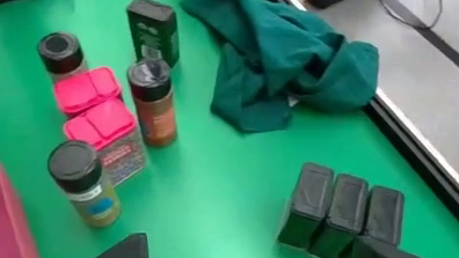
If the brown jar located at (150, 81) were pushed sideways toward the image's nearest edge, would it go right or left?
[A] right [B] left
B

Tapping the dark-lidded jar located at (75, 166) on its right side as the camera sees it: will that move the dark-lidded jar located at (75, 166) away from the brown jar located at (150, 81)?
[A] no [B] yes
B

